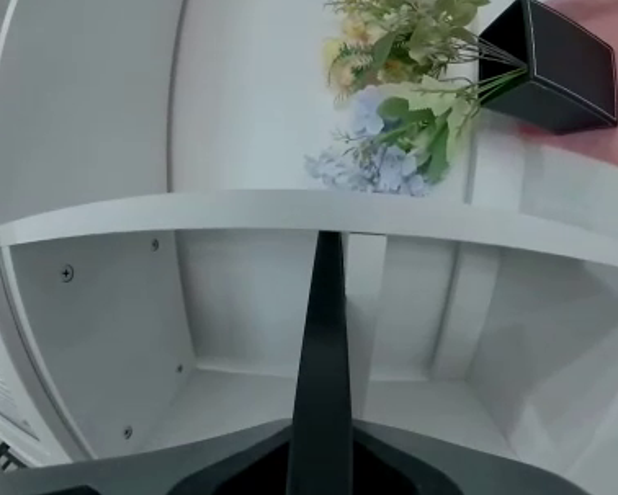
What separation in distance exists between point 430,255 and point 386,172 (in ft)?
0.491

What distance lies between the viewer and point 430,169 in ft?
0.790

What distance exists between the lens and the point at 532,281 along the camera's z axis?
23.3cm

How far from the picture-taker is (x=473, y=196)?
297 mm

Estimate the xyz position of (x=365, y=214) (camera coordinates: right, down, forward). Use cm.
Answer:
(2.1, -1.3, 9.2)

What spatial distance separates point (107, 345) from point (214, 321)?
181 mm

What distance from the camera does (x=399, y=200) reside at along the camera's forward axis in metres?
0.090

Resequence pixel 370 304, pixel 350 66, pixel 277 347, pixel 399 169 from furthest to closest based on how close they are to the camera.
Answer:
pixel 277 347 > pixel 350 66 > pixel 399 169 > pixel 370 304

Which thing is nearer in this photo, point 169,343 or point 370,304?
point 370,304

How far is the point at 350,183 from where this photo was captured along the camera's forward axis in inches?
9.42

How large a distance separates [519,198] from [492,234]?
12.07 inches

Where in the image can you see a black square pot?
(555, 66)

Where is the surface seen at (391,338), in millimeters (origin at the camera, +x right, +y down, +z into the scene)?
(128, 140, 350)

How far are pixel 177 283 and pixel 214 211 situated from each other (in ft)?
1.000

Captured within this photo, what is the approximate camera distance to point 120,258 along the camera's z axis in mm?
239

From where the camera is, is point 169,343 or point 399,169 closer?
point 399,169

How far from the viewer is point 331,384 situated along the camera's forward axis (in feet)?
0.276

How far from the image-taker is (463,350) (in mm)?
334
